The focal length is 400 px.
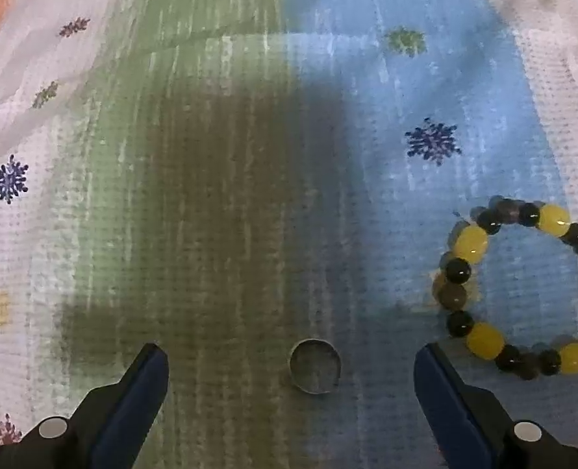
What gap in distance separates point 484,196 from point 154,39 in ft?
0.571

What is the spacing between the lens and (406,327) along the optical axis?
13.2cm

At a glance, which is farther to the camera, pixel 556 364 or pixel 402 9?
pixel 402 9

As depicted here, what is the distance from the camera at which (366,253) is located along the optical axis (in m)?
0.140

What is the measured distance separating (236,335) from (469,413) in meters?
0.082

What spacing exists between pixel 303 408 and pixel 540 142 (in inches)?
5.77

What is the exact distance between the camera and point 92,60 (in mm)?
183

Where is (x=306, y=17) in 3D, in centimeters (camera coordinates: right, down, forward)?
(0.8, -10.8, 17.8)

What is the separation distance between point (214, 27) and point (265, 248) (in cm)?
11.9

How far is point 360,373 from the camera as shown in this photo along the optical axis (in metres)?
0.128

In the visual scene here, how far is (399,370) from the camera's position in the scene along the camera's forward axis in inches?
5.00

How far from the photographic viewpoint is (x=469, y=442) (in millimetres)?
71

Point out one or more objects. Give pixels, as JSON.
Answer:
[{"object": "small metal ring", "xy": [314, 365]}, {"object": "yellow-and-dark bead bracelet", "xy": [532, 289]}]

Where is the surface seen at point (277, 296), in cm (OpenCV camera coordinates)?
(-0.4, 2.1, 13.7)

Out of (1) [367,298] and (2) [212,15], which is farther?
(2) [212,15]

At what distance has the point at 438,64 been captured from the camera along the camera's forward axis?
16.4cm

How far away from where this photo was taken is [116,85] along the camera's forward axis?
0.170 meters

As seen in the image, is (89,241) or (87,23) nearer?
(89,241)
